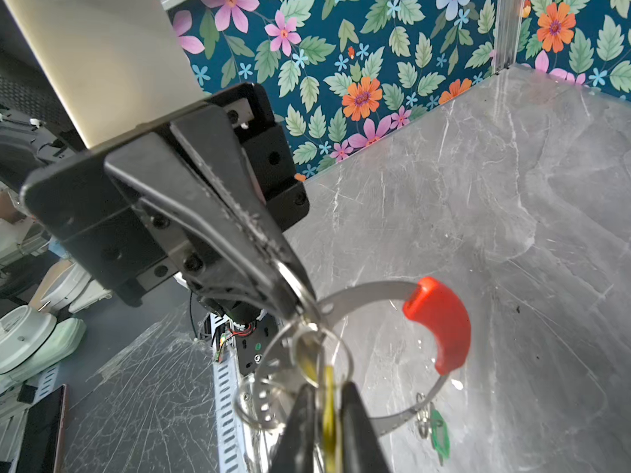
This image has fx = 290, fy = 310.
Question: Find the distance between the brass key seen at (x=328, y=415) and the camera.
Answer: Approximately 8.2 cm

